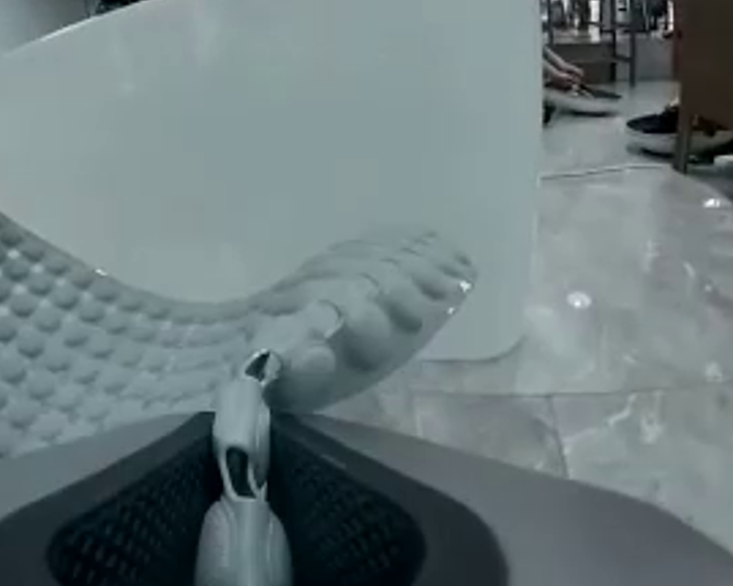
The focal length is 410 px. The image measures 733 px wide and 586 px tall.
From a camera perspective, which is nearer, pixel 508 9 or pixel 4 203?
pixel 508 9

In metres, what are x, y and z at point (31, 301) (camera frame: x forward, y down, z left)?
(0.294, 0.021, 0.293)

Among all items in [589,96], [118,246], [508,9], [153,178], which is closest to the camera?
[508,9]

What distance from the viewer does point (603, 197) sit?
1100mm

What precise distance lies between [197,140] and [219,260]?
0.590 feet

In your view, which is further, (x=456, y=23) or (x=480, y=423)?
(x=480, y=423)

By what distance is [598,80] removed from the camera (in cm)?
289.0

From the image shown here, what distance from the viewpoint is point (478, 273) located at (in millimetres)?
555

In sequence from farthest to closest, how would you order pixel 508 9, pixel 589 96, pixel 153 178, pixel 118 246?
pixel 589 96 > pixel 118 246 > pixel 153 178 > pixel 508 9

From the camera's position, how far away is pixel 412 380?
61.9cm

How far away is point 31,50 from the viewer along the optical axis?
39.9 cm

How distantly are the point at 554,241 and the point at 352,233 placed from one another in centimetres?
58.7

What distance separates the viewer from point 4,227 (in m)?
0.297

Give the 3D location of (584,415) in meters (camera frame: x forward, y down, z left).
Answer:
(0.548, 0.164, -0.287)

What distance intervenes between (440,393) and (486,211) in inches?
9.95

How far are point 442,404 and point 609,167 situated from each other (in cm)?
113.0

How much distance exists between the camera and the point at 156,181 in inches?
19.99

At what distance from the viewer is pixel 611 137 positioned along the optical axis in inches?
62.76

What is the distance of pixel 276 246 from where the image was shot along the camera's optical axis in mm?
551

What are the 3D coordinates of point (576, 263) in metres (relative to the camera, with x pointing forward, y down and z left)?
(0.846, -0.048, -0.428)

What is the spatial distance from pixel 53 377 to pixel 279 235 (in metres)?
0.331

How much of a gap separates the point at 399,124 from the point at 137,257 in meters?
0.444
